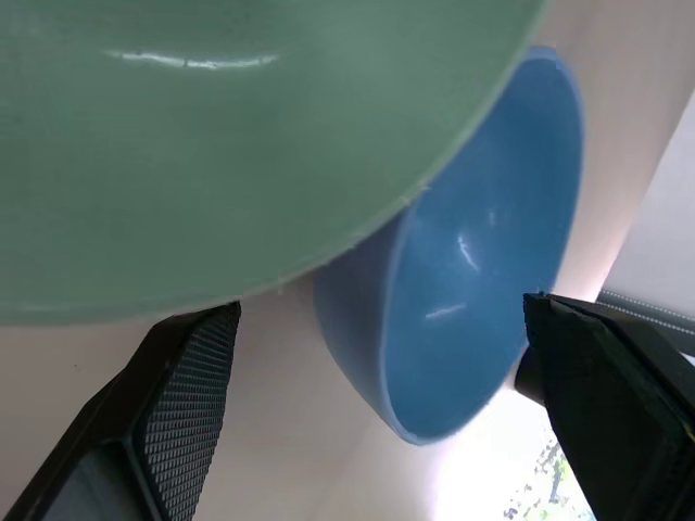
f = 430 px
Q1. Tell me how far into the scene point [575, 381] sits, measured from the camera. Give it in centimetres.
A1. 7.9 centimeters

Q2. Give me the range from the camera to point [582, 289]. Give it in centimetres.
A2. 58.3 centimeters

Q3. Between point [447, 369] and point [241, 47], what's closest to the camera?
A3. point [241, 47]

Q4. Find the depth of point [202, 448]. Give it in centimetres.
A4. 7.6 centimeters

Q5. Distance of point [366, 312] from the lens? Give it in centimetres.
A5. 9.9 centimeters

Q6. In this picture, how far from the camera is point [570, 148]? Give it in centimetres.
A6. 17.4 centimeters

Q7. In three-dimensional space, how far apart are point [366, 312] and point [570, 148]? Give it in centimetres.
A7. 13.0 centimeters

